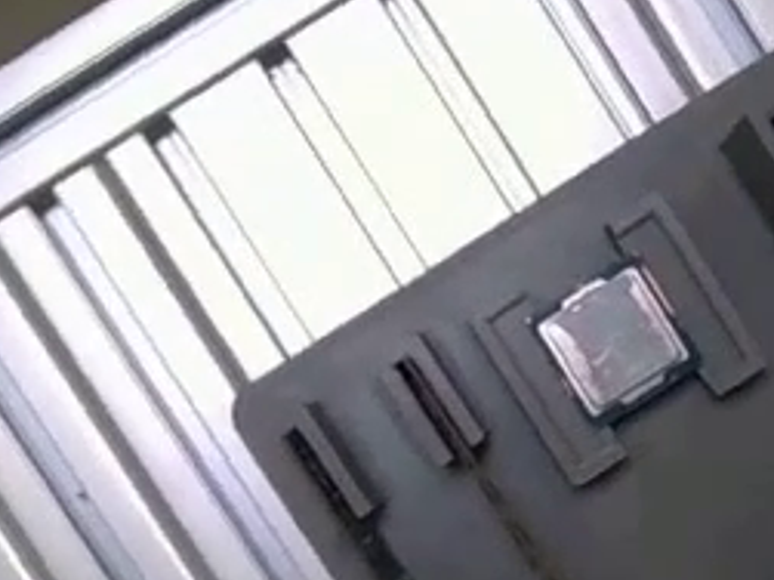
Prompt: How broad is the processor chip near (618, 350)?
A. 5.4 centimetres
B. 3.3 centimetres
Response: B

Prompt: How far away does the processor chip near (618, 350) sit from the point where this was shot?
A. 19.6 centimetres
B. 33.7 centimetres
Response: B

